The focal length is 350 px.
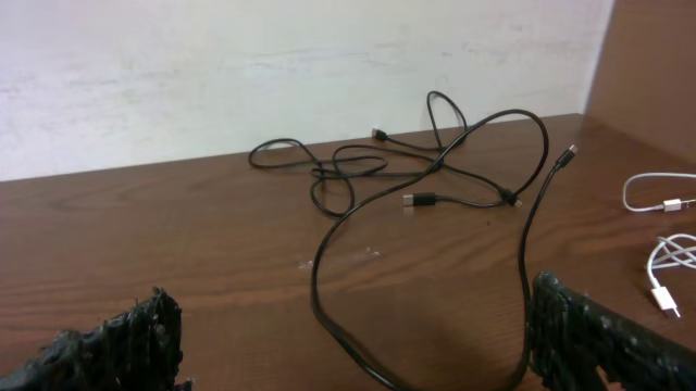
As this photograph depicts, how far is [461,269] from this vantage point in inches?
13.25

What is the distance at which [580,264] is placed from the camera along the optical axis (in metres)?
0.332

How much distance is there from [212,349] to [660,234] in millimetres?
446

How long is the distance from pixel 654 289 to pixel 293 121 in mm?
501

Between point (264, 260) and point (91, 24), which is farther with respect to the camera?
point (91, 24)

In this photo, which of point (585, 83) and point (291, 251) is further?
point (585, 83)

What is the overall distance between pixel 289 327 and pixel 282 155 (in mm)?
346

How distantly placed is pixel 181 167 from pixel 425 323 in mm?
457

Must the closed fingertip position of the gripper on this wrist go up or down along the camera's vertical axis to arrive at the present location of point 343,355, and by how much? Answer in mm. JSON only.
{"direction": "down", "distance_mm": 89}

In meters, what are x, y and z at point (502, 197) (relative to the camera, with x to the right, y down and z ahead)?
(0.196, 0.004, 0.436)

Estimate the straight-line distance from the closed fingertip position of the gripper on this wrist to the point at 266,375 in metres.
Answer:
0.199

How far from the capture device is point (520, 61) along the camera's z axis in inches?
23.62

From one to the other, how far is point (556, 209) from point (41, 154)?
747mm

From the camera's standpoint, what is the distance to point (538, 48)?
594 mm

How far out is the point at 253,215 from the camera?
17.26 inches

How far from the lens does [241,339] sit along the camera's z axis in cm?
28.6

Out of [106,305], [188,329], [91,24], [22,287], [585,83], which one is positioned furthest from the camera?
[585,83]

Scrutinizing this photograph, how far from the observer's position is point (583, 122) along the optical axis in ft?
2.050

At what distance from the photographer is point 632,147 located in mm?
530

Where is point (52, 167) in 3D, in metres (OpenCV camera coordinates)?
(-0.475, -0.043, 0.567)

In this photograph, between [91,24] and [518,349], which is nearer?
[518,349]

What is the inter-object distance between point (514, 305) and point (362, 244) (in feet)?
0.506

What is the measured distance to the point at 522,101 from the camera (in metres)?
0.639

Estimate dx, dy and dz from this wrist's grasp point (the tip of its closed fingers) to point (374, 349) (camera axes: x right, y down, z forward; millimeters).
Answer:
(23, 85, 176)

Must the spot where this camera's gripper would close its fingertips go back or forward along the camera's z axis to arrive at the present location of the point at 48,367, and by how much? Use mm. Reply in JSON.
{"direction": "back", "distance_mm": 33}

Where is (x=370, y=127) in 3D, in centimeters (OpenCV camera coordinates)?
(4.5, -11.7, 62.1)

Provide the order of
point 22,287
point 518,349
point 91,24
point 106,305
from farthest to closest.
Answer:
point 91,24 > point 22,287 > point 106,305 > point 518,349
